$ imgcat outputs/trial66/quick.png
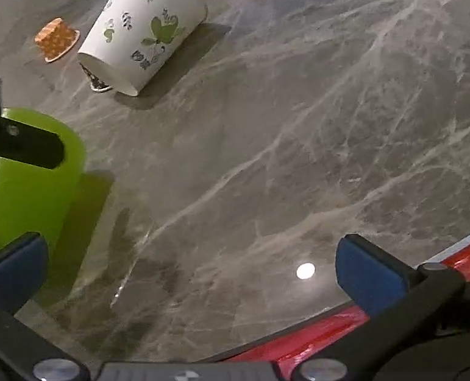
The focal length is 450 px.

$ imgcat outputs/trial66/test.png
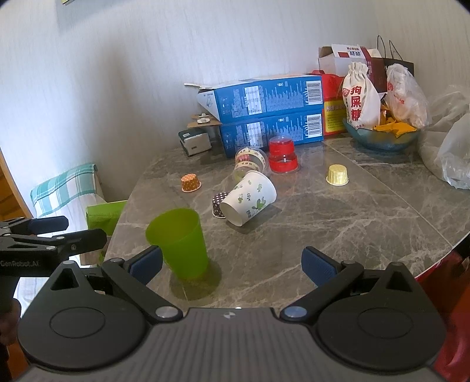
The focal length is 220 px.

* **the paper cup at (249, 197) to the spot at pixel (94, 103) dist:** 81.5 cm
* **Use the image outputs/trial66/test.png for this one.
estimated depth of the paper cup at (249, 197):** 36.0 cm
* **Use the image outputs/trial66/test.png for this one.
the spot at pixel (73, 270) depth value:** 6.8 cm
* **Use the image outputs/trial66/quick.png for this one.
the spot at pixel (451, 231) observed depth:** 15.8 cm
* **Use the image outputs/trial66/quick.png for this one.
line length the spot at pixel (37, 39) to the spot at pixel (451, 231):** 45.5 cm
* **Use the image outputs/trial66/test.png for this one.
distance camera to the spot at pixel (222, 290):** 27.5 cm
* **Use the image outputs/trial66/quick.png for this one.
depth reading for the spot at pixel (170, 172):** 25.4 cm
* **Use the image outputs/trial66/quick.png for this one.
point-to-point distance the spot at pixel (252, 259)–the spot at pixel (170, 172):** 8.3 cm
